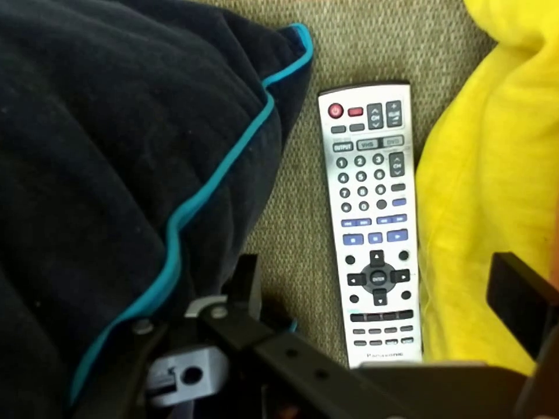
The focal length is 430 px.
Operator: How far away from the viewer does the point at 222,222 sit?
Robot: Maybe 6.2 in.
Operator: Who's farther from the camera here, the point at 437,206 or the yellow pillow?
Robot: The point at 437,206 is further away.
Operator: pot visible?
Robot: No.
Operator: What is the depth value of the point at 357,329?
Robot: The point at 357,329 sits about 10.7 in away.
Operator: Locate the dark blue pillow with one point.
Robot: 96,145
